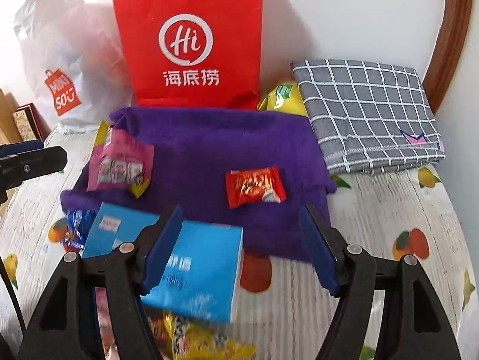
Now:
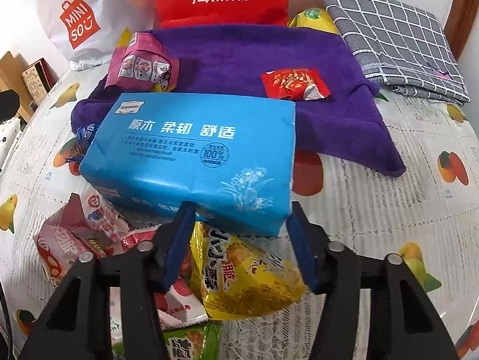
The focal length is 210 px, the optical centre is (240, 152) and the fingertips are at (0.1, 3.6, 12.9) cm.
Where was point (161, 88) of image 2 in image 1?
[137, 184]
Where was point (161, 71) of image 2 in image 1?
[135, 173]
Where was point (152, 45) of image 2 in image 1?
[125, 146]
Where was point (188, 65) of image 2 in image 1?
[162, 155]
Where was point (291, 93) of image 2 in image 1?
[250, 199]
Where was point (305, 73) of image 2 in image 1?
[265, 176]
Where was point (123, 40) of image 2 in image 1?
[100, 136]
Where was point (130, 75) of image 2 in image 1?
[108, 180]
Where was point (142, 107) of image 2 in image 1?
[120, 227]
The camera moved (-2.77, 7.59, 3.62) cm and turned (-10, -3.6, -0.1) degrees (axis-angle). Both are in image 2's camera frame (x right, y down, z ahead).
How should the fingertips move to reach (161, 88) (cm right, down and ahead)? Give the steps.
Same point in image 1: (137, 184)
Lens distortion: too large to triangulate
Estimated depth ≈ 22.6 cm
Right of the camera ≈ -9.3 cm
Down from the camera ≈ -7.6 cm
From the fingertips = (right, down, depth) - fingertips = (-9.3, -7.6, 22.6) - (0.1, 3.6, 12.9) = (-9.4, -11.2, 9.7) cm
Is that point where the fingertips would close? no
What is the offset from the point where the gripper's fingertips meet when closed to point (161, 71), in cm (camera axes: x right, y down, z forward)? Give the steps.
Same point in image 1: (135, 173)
Lens distortion: too large to triangulate
Estimated depth ≈ 21.5 cm
Right of the camera ≈ -9.1 cm
Down from the camera ≈ -9.3 cm
From the fingertips = (right, down, depth) - fingertips = (-9.1, -9.3, 21.5) - (0.1, 3.6, 12.9) = (-9.2, -12.9, 8.6) cm
Is that point where the fingertips would close? no
